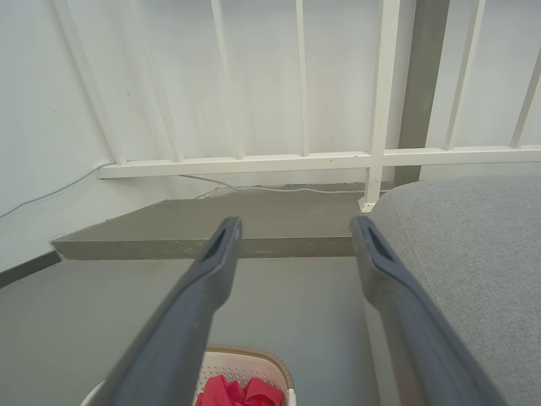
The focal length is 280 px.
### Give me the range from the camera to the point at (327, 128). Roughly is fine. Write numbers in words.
One hundred centimetres

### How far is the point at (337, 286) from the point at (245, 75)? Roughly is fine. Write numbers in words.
Seventy-four centimetres

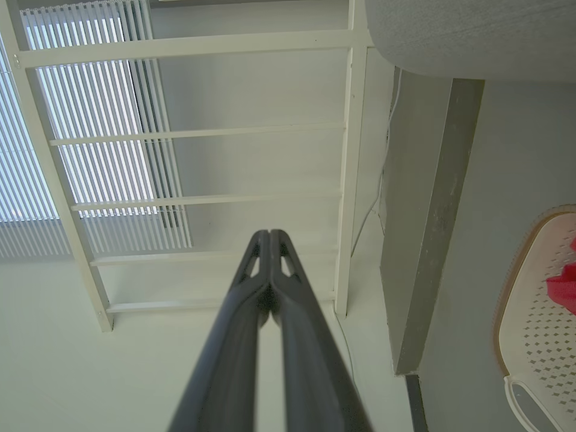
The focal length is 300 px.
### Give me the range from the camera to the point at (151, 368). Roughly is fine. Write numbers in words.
Ninety-nine centimetres

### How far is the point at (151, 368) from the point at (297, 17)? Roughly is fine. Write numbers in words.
One hundred twenty-seven centimetres

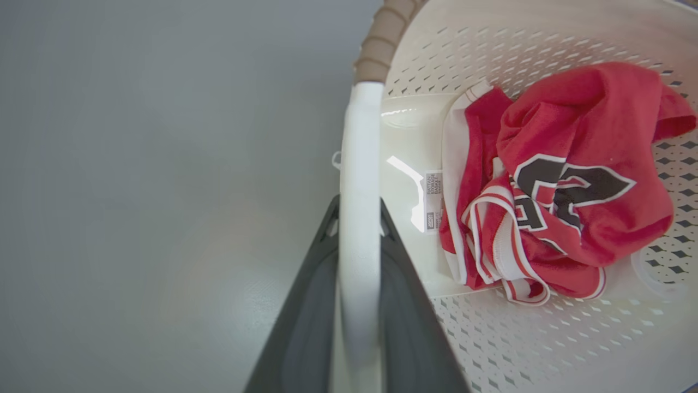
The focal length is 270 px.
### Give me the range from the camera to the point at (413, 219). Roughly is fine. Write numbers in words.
Twenty-three centimetres

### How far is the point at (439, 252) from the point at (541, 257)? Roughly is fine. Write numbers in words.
Seven centimetres

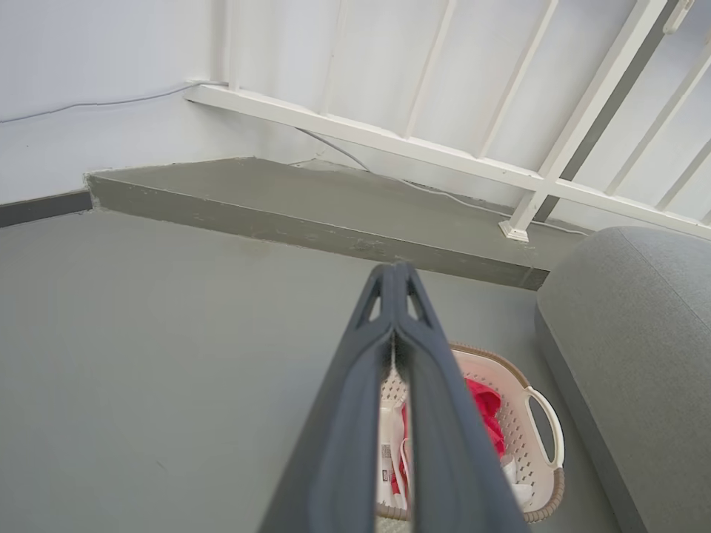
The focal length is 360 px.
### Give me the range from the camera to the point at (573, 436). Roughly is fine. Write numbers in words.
Sixty-one centimetres

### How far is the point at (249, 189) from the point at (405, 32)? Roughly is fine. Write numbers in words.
Fifty-seven centimetres

